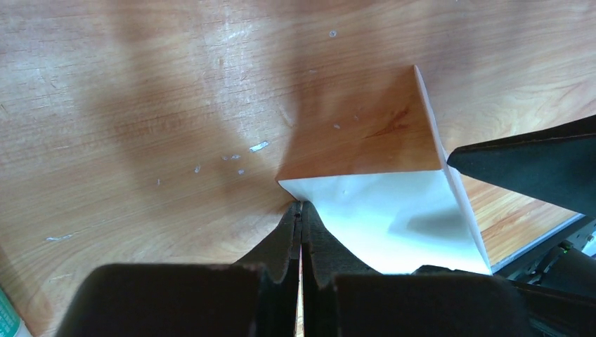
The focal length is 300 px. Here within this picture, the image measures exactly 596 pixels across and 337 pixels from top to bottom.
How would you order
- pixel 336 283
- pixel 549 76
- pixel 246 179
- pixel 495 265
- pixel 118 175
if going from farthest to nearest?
pixel 495 265 → pixel 549 76 → pixel 246 179 → pixel 118 175 → pixel 336 283

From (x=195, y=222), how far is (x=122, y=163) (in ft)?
0.125

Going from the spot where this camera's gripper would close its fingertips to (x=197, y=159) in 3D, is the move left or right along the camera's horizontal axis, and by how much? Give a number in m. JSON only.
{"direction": "left", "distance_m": 0.040}

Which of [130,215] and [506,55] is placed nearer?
[130,215]

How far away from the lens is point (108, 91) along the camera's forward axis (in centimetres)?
9.4

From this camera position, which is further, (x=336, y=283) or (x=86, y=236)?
(x=86, y=236)

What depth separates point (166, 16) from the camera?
0.093m

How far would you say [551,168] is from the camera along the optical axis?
0.125 m

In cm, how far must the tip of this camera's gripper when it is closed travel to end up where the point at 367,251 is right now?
4.9

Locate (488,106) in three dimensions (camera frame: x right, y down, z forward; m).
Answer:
(0.117, -0.041, 0.190)

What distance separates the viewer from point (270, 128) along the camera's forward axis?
0.415 ft

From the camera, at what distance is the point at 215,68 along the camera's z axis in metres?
0.106

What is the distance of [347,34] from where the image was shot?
0.404ft

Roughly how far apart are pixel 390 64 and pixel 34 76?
0.131m

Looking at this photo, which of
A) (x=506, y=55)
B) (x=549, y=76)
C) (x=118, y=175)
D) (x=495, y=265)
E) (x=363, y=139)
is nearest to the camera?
(x=118, y=175)

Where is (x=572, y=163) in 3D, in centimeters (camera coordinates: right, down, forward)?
(10.7, -0.3, 11.9)

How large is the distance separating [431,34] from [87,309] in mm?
161

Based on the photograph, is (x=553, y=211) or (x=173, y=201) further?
(x=553, y=211)

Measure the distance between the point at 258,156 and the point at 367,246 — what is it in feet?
0.260

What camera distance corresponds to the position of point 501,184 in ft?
0.481

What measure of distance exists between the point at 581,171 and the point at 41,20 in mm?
190

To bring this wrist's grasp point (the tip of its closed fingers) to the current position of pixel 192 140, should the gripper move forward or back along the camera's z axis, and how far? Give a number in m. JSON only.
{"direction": "back", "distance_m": 0.036}

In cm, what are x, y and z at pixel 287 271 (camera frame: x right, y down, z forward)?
(-0.4, 2.3, 7.0)

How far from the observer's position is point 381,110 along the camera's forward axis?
0.492 ft

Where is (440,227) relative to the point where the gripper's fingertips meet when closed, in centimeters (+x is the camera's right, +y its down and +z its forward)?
(7.0, 1.1, 0.3)

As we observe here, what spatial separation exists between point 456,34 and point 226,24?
0.115 metres

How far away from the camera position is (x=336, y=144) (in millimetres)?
146
